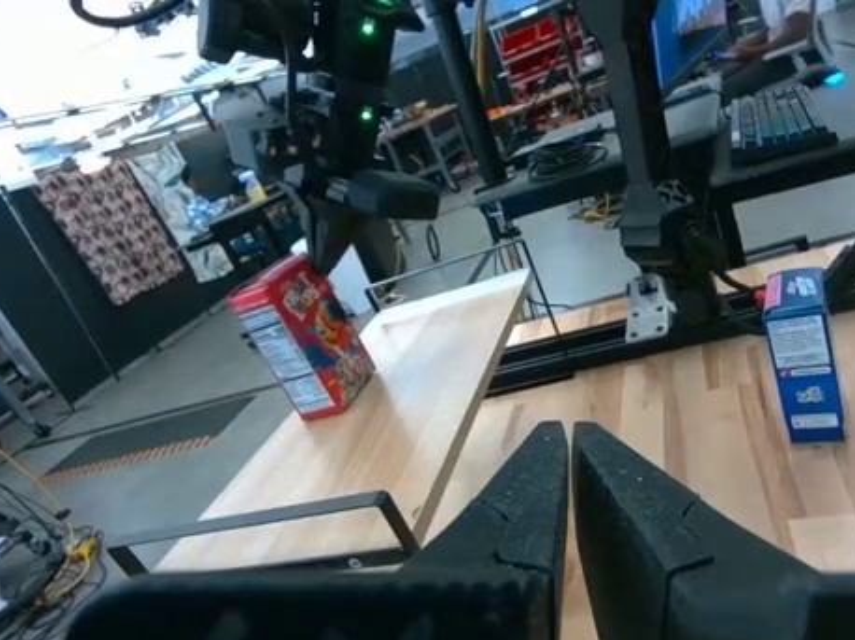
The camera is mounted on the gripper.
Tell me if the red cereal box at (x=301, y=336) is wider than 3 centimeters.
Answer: yes
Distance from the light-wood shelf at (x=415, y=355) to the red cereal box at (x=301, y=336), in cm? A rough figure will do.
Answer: about 11 centimeters
